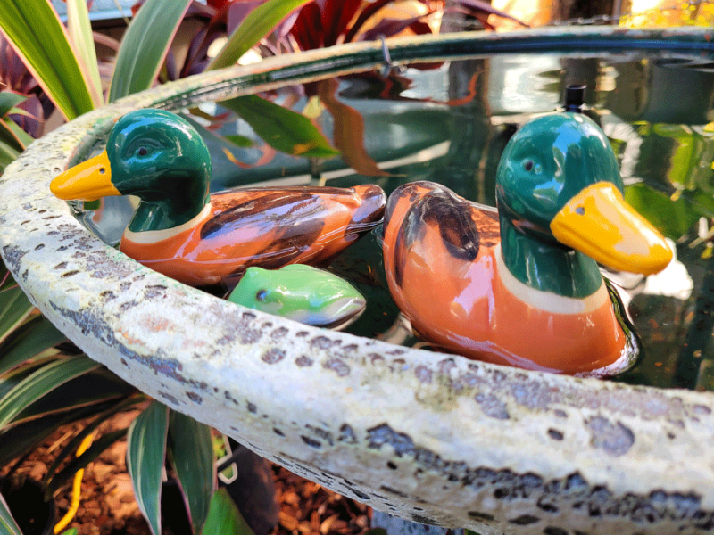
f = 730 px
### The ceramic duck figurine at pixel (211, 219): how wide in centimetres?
9.4 centimeters

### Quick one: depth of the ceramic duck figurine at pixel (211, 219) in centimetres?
47.3 centimeters

